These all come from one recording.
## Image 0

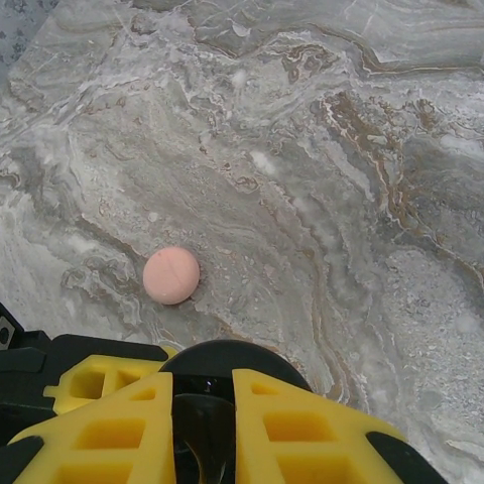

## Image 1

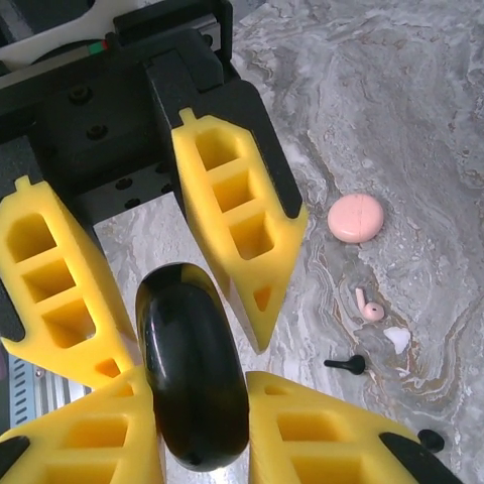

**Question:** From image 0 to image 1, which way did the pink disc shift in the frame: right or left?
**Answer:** Right.

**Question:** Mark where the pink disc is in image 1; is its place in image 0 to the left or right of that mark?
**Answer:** Left.

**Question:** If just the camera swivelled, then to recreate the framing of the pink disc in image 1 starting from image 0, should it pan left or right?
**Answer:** Left.

